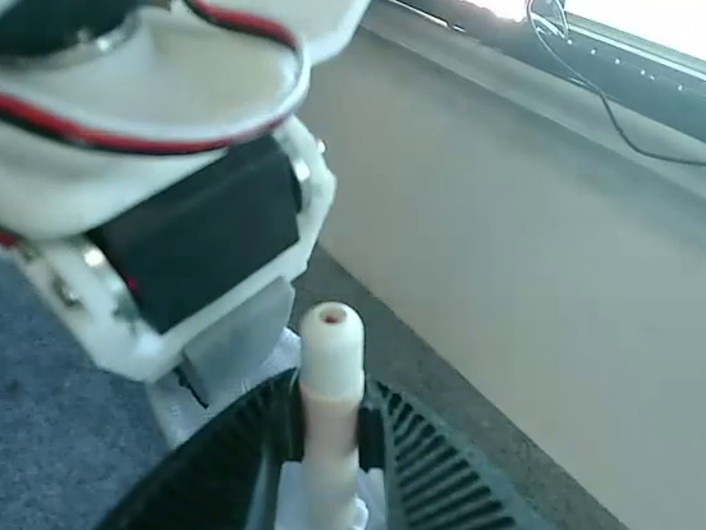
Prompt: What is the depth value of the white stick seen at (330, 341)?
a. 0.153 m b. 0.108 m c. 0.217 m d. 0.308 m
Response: b

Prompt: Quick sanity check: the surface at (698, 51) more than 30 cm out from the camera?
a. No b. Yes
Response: b

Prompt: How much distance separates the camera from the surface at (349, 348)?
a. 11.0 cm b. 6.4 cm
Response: a

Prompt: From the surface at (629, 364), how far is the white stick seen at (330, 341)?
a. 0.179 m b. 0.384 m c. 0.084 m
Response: b

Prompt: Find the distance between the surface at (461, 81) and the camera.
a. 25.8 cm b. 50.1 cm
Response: b

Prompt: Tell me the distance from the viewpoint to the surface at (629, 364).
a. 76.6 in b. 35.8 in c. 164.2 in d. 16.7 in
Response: d

